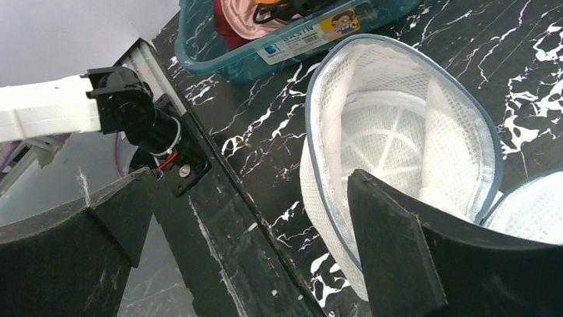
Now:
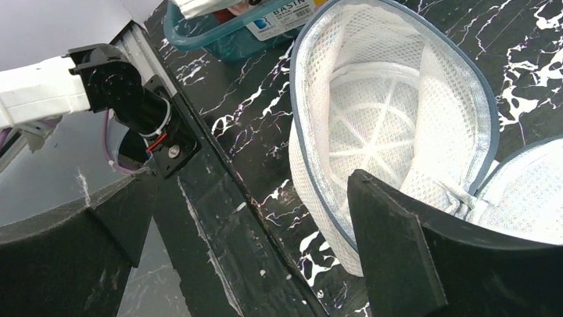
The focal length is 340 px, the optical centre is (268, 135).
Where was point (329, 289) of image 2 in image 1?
[340, 310]
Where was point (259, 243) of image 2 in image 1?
[270, 264]
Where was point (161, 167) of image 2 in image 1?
[172, 186]
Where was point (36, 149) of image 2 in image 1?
[45, 164]
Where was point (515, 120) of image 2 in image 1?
[517, 148]
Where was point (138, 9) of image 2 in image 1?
[146, 27]
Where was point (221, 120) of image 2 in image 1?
[231, 140]
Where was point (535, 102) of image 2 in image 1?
[535, 132]
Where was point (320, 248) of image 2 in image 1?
[331, 270]
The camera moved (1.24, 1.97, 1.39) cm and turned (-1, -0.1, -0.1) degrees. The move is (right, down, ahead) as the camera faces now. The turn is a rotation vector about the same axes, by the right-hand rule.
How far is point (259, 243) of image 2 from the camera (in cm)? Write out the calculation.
Same point in image 1: (270, 264)
Lens distortion: small
Without the rotation = (270, 264) rotated by (1, 0.1, 0.1) degrees = (270, 257)
Parallax in y = 257 - 243 = 14 px
Pixels from centre = 257 - 135 = 122 px
Depth = (focal length * move down - pixels from centre * move ahead) / parallax = (340 * 1.97 - 122 * 1.39) / 14 = (669.8 - 169.58) / 14 = 500.22 / 14 = 35.7 cm
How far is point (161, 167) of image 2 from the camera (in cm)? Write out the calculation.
Same point in image 1: (172, 186)
Lens distortion: small
Without the rotation = (172, 186) rotated by (1, 0.1, 0.1) degrees = (173, 180)
Parallax in y = 180 - 167 = 13 px
Pixels from centre = 180 - 135 = 45 px
Depth = (focal length * move down - pixels from centre * move ahead) / parallax = (340 * 1.97 - 45 * 1.39) / 13 = (669.8 - 62.55) / 13 = 607.25 / 13 = 46.7 cm
